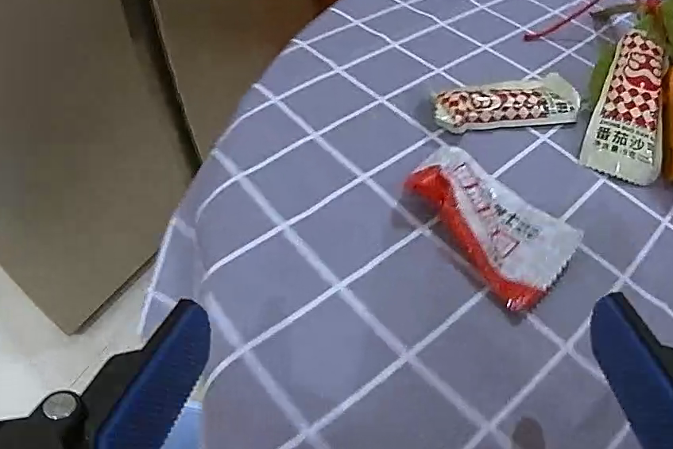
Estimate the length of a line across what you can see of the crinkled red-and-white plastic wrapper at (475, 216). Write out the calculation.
Physical size ~ 6.5 cm
Edge pixels: (416, 168), (556, 282)
Size in pixels = sqrt((556 - 416)**2 + (282 - 168)**2) = 181 px
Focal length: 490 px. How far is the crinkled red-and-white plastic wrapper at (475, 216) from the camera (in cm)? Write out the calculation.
Distance from the camera = focal length * physical size / size in pixels = 490 * 6.5 / 181 = 17.6 cm
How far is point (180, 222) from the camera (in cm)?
20.4
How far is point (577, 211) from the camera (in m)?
0.18
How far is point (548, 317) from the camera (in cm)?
15.2
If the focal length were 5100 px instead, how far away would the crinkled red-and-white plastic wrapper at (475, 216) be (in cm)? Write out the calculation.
Distance from the camera = focal length * physical size / size in pixels = 5100 * 6.5 / 181 = 183.1 cm
